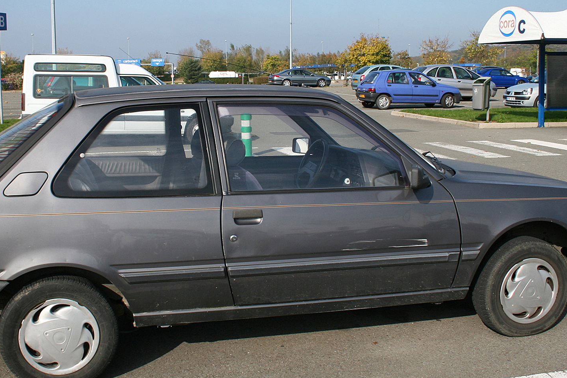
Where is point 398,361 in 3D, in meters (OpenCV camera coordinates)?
(0.70, 1.05, 3.84)

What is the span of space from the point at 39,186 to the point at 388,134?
2.09 meters

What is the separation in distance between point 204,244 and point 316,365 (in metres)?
1.05

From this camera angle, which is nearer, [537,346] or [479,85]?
[537,346]

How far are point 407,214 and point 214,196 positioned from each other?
1.15 m

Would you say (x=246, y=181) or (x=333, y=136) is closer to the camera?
(x=246, y=181)

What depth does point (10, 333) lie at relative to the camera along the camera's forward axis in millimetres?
3273

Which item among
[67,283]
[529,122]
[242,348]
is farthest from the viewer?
[529,122]

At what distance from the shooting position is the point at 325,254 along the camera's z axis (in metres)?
3.63

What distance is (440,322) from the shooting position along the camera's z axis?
4421mm

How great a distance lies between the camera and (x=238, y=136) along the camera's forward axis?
3.86m

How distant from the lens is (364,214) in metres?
3.66

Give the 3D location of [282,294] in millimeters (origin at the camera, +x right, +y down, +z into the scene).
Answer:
(-6, 616, 3642)

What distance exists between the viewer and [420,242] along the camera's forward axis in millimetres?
3775

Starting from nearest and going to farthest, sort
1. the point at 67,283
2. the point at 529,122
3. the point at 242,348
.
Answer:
the point at 67,283 < the point at 242,348 < the point at 529,122

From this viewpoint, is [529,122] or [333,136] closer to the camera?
[333,136]

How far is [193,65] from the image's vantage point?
45.7 m

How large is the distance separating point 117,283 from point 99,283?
6.5 inches

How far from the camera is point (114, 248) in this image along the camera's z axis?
3.32m

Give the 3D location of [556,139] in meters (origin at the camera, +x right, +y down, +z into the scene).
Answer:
(6.88, -1.25, 16.07)

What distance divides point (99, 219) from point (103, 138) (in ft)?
1.58

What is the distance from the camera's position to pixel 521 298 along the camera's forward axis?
4076mm

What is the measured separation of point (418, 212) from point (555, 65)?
1832cm
